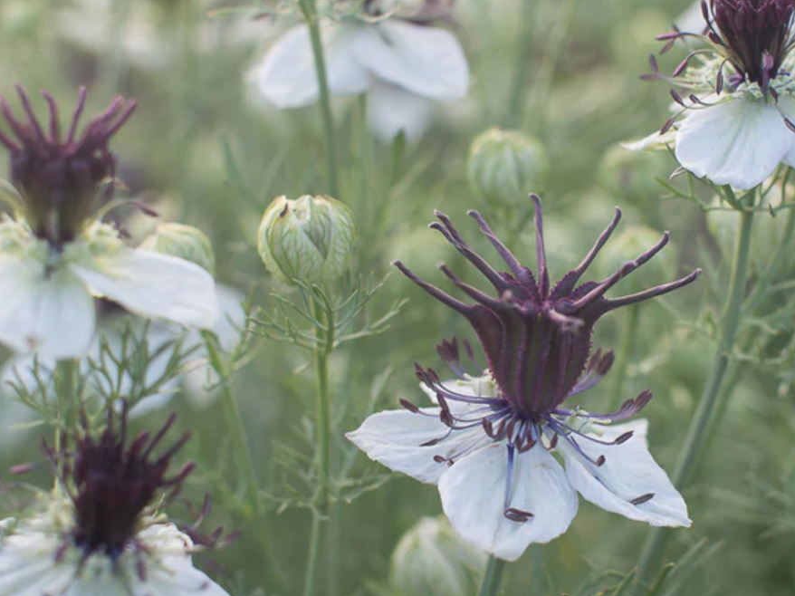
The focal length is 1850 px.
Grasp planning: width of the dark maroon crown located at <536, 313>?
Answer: 32 mm
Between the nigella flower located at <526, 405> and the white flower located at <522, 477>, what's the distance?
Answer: 10 mm
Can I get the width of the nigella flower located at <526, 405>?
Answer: 38 mm
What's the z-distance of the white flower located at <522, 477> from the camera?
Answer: 198 mm
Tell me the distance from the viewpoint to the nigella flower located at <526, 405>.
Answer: 205 mm
